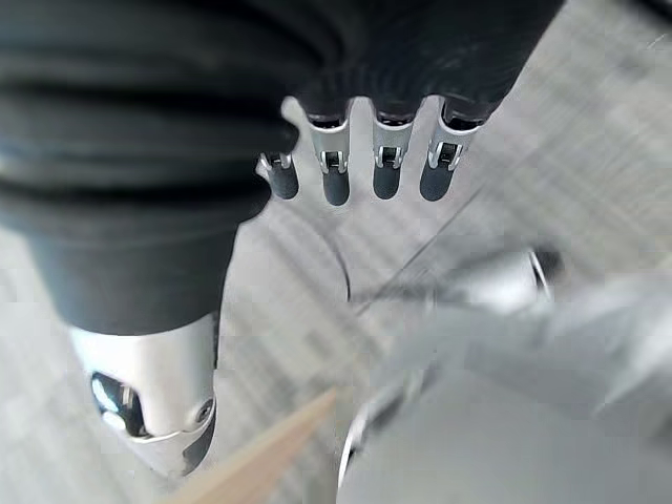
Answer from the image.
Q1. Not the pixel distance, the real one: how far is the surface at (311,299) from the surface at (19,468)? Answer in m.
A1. 1.081 m

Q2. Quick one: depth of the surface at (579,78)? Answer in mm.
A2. 536 mm

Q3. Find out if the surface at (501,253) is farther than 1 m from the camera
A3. nope

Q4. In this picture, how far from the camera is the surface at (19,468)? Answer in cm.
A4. 97.6 cm

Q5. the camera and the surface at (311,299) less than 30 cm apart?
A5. nope

